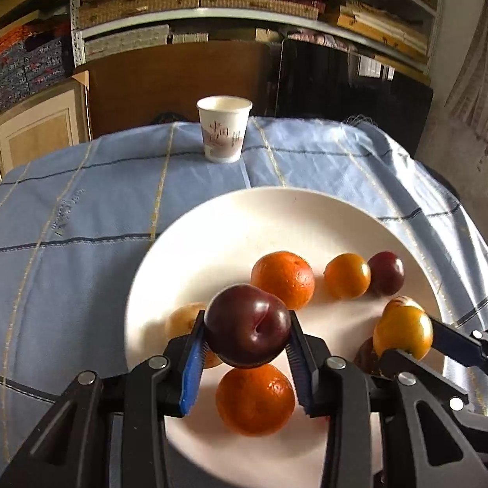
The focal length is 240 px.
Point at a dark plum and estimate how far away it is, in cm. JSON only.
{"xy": [248, 325], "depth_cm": 9.4}
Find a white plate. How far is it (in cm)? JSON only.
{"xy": [210, 231], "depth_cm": 20.9}
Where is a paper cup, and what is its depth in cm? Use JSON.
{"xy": [225, 129], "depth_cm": 27.7}
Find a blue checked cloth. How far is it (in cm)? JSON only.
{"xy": [53, 235], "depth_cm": 22.0}
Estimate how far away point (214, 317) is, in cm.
9.7
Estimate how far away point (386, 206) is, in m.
0.298
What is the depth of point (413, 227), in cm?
27.4
